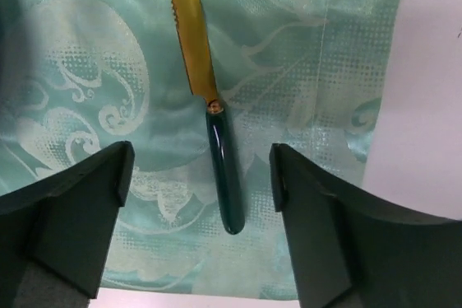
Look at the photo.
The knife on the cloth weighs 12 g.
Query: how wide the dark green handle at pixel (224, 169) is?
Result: 1.2 centimeters
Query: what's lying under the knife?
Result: A patterned pale green cloth.
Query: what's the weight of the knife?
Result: The knife weighs 12 g.
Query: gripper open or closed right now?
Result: The gripper is open.
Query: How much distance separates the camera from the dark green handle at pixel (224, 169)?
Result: 17.1 centimeters
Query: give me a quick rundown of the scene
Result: A knife with a dark handle and a golden-brown looking blade lies on a shiny, pale green patterned cloth. The cloth is on a pale pinkish-white surface. Two dark gripper fingers come in from the left and right at the bottom of the view.
